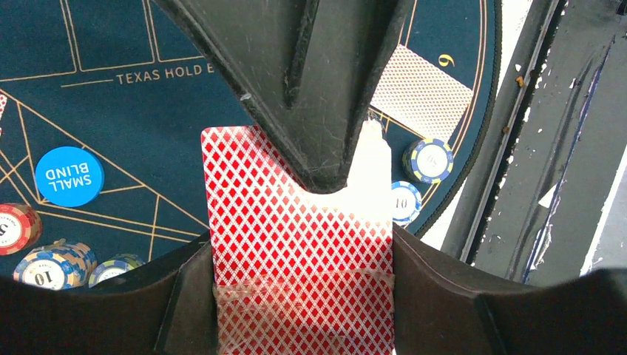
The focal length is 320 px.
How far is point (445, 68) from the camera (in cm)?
30.1
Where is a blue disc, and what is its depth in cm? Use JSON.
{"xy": [68, 171], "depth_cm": 25.9}
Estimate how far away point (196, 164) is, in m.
0.277
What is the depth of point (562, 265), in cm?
33.1
